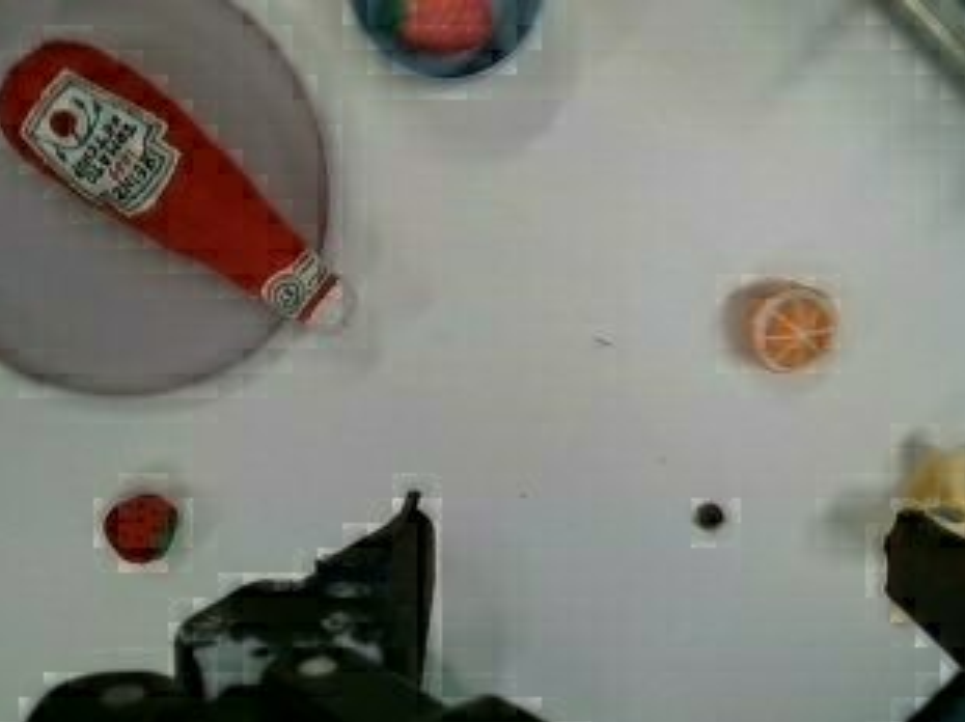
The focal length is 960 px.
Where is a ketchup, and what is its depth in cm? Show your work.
Pixel: (88, 119)
Opposite edges: (149, 235), (212, 141)
Span in the image = √((212 - 149)² + (235 - 141)²) = 113 px
Actual span ≈ 5.8 cm
Depth = focal length · actual span / span in the image = 960 · 5.8 / 113 = 49.3 cm
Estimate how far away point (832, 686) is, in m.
0.547
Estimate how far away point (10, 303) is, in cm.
54.2
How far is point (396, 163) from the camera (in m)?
0.555
